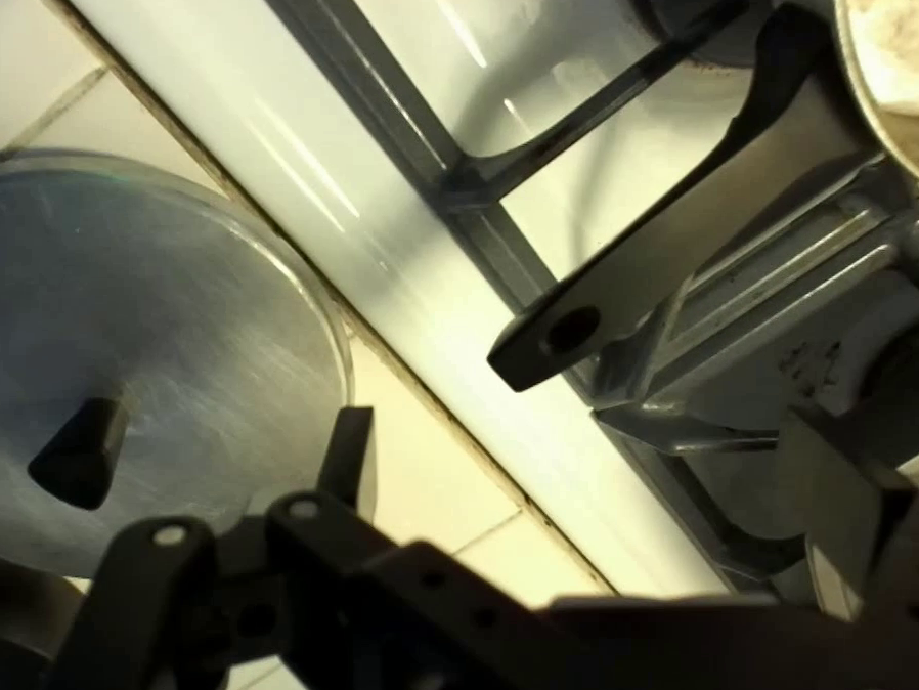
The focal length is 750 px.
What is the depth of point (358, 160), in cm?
24.2
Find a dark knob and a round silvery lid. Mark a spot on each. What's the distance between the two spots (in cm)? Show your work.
Dark knob: at (73, 467), depth ≈ 20.8 cm
Round silvery lid: at (73, 286), depth ≈ 21.7 cm
Gap across the image ≈ 5.1 cm
Depth gap = 21.7 − 20.8 = 0.9 cm
Straight-line distance = √(gap across the image² + depth gap²) = √(5.1² + 0.9²) = 5.2 cm
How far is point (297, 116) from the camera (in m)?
0.232
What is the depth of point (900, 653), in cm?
7.6
